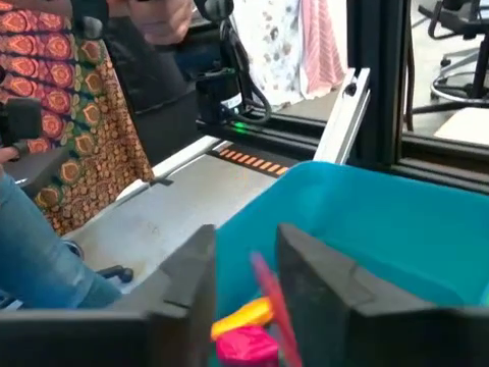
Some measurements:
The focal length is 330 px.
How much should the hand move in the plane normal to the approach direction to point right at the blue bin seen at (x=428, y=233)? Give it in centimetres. right: 12.2 and down: 4.4
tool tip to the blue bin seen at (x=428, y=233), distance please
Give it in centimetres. 15.2
